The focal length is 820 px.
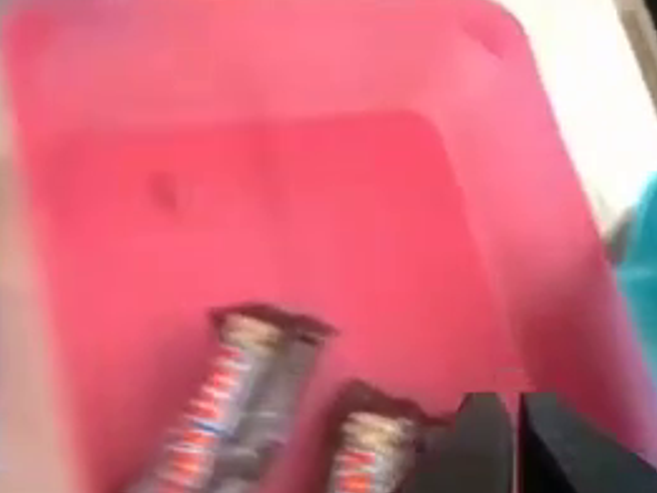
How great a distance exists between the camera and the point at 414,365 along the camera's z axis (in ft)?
1.056

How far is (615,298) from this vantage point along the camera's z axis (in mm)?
281

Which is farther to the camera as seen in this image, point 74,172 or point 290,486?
point 74,172

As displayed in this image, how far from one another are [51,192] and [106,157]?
0.024 m

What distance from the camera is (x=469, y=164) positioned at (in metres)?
0.361

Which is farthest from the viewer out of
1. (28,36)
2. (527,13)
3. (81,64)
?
(527,13)

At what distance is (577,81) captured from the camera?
0.410 m

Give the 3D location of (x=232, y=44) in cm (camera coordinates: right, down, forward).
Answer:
(-3.3, -7.3, 30.9)

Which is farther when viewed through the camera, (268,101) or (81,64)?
(268,101)

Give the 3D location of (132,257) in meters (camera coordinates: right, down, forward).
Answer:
(-0.070, 0.005, 0.312)

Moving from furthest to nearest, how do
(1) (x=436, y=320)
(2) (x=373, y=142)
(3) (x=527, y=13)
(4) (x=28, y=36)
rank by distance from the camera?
(3) (x=527, y=13), (2) (x=373, y=142), (1) (x=436, y=320), (4) (x=28, y=36)

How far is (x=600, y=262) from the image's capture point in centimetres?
28.5

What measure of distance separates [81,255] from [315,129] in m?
0.109

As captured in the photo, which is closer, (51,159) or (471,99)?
(51,159)

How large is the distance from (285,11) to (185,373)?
133 millimetres

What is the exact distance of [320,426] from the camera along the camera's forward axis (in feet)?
0.991

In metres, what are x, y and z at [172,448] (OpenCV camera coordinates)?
(-0.047, 0.063, 0.261)

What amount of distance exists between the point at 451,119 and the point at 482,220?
4.8cm

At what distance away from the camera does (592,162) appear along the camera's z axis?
39.0 centimetres

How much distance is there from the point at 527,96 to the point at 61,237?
7.09 inches

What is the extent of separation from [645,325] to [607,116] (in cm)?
11.6

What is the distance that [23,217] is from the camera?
30.9cm

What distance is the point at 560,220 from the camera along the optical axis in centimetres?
30.6
